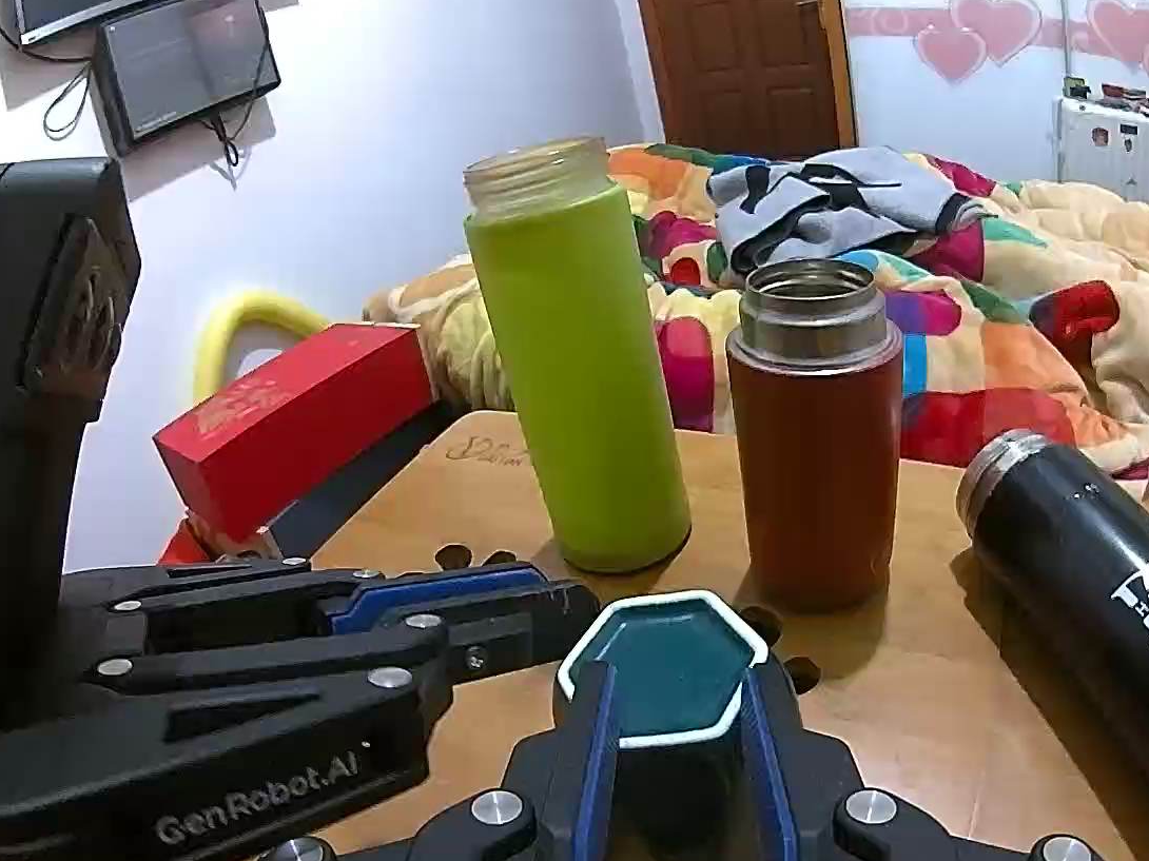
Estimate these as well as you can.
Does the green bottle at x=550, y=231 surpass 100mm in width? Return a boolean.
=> False
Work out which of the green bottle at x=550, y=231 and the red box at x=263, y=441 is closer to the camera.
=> The green bottle
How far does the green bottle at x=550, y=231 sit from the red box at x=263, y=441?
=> 17.4in
